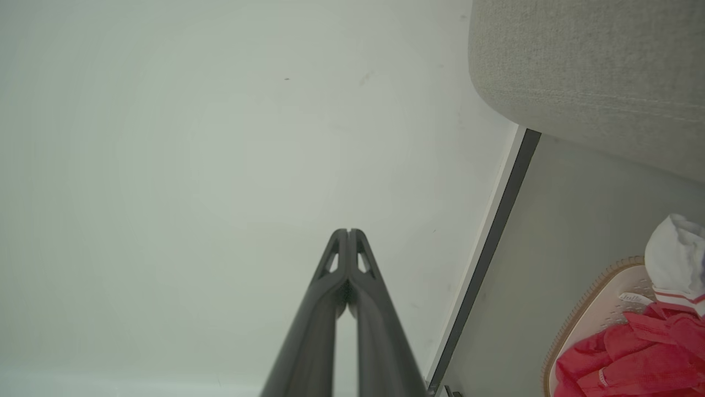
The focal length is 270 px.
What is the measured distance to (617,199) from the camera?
0.463 meters

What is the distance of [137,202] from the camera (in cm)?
65.9

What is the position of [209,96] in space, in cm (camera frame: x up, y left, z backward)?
(26.7, 30.4, -56.4)

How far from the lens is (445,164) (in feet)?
2.140

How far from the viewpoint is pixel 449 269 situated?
0.795m

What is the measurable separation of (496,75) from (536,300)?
57.8 cm

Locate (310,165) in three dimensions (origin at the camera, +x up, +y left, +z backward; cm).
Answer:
(13.4, 9.9, -64.0)

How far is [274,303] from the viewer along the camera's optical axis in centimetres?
82.6

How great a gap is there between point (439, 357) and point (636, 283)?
0.768 metres

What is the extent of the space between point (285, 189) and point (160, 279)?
476 millimetres

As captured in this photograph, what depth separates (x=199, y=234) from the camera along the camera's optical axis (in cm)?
70.9

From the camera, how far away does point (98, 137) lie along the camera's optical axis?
58.4cm

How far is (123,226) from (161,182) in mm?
181

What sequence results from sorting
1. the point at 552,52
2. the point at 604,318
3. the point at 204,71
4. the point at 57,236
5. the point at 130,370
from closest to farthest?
the point at 552,52, the point at 604,318, the point at 204,71, the point at 57,236, the point at 130,370

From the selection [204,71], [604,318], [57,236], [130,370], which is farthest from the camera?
[130,370]

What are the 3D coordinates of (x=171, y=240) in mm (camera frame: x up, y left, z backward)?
(-52, 487, -714)

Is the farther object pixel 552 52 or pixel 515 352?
pixel 515 352

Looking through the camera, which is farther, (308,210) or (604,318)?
(308,210)

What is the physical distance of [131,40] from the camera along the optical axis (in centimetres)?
50.7

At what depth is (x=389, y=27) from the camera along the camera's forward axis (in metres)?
0.523

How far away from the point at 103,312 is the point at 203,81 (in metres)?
0.793

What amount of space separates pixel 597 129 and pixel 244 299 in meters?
0.861

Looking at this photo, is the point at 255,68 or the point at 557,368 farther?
the point at 255,68
